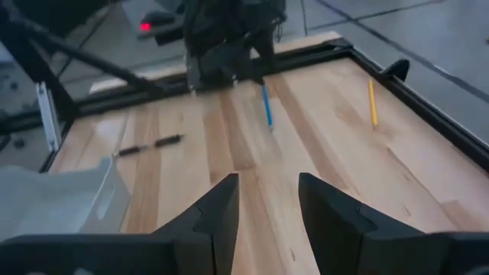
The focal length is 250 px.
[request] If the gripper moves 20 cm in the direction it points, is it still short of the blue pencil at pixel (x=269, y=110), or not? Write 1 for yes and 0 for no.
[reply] 1
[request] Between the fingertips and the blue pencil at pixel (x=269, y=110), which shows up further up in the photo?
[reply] the blue pencil at pixel (x=269, y=110)
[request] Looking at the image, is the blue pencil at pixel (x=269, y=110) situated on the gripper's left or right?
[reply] right
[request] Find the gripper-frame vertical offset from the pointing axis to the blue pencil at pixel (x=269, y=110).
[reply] down 7.3 cm
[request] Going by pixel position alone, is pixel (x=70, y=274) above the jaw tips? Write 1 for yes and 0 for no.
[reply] 0
